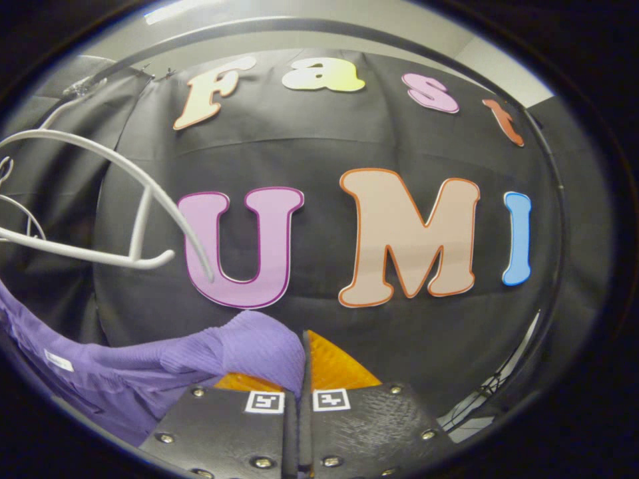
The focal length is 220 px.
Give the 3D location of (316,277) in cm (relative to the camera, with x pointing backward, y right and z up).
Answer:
(-41.0, -0.5, -8.3)

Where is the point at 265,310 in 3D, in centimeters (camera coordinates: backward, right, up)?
(-41.1, -11.0, -16.8)

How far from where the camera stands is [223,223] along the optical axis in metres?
0.432

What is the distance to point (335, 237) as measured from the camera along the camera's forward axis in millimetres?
408

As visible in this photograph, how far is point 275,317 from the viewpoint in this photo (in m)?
0.409

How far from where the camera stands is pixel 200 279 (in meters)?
0.421

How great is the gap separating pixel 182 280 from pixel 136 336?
26.6 centimetres

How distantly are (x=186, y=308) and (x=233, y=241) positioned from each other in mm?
221

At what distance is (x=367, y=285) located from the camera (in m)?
0.404

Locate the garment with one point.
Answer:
(87,366)

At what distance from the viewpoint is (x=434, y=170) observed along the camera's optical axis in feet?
1.354

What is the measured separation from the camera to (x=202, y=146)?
1.406 feet

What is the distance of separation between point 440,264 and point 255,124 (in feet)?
1.802

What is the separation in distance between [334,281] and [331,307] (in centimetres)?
6.2

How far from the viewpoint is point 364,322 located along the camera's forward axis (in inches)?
15.99

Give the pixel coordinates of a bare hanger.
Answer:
(141, 223)
